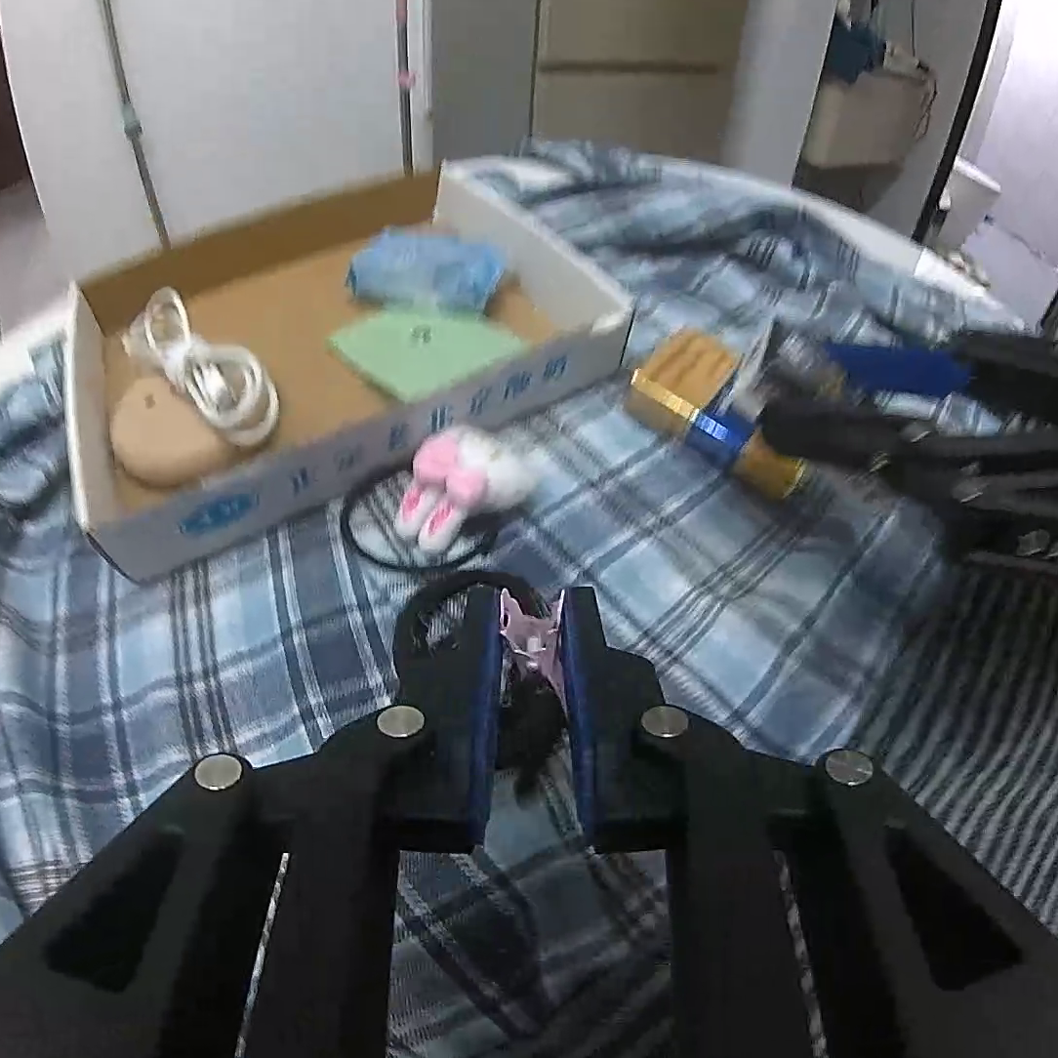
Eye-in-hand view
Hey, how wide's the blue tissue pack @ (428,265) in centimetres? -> 4.2 cm
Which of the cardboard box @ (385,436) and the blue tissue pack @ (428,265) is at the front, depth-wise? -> the cardboard box
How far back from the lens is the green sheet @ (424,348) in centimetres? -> 28.3 cm
